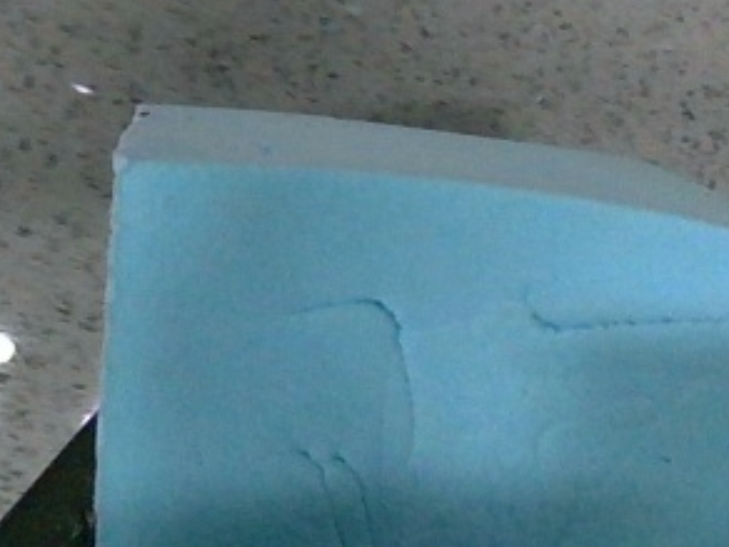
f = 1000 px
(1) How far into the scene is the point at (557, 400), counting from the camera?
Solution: about 7.5cm
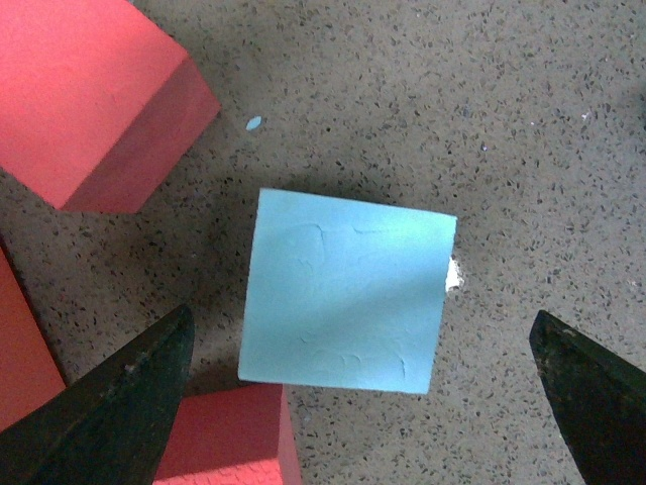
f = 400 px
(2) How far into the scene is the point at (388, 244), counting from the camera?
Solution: about 12.1cm
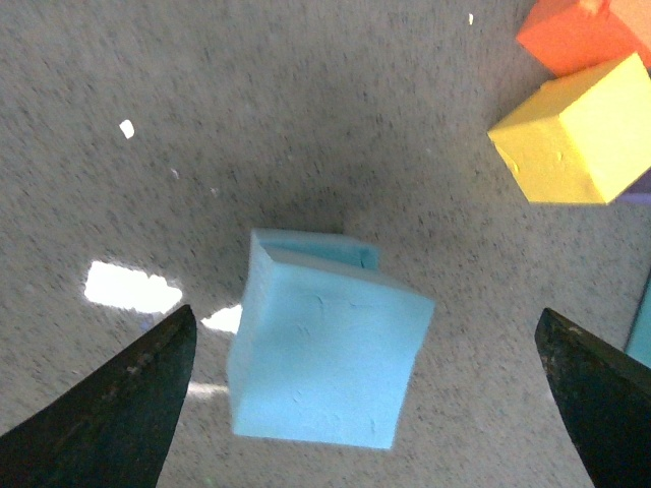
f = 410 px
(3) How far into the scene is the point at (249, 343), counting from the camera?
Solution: about 13.0cm
